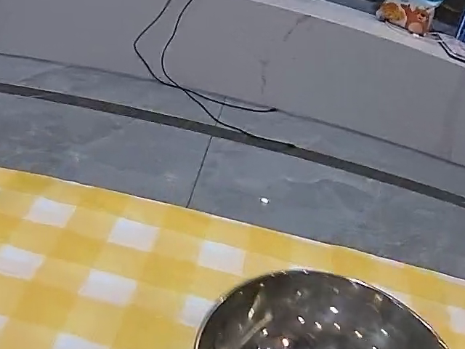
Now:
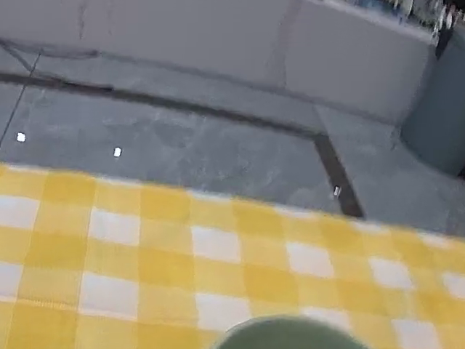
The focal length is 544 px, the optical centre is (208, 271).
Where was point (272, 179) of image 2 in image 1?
[442, 248]
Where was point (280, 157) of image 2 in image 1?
[448, 227]
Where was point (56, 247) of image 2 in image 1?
hidden
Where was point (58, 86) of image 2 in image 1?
[242, 139]
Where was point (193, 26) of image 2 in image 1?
[369, 91]
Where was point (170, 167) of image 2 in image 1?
[351, 229]
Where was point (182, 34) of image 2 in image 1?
[358, 98]
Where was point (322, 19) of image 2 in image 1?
out of view
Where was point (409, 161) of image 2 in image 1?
out of view
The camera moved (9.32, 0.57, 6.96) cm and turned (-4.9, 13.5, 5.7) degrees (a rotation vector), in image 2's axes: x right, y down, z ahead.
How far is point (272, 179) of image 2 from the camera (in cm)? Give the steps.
Same point in image 1: (442, 248)
Lens distortion: too large to triangulate
Depth: about 113.2 cm
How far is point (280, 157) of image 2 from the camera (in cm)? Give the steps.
Same point in image 1: (448, 227)
Lens distortion: too large to triangulate
Depth: about 120.5 cm
